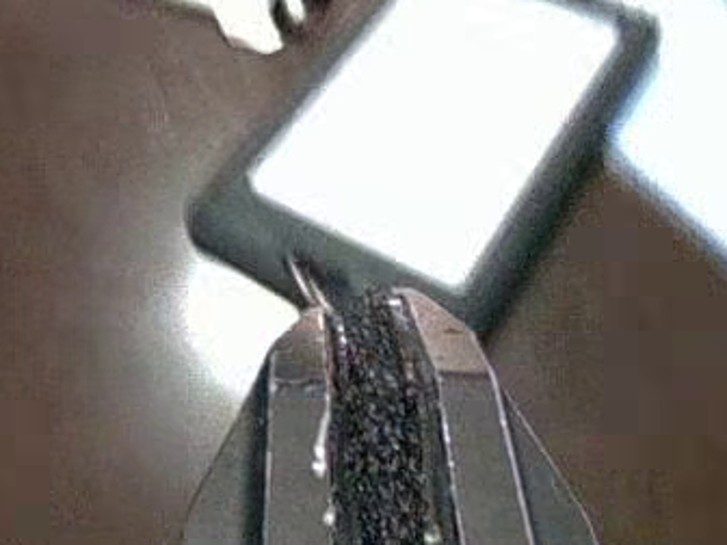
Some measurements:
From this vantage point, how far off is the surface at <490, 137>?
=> Its depth is about 185 mm.
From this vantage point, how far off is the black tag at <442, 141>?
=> Its depth is about 185 mm.
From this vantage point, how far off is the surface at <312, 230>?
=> Its depth is about 172 mm.
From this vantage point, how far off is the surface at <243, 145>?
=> Its depth is about 187 mm.
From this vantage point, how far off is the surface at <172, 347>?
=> Its depth is about 165 mm.
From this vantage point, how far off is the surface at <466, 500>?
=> Its depth is about 73 mm.
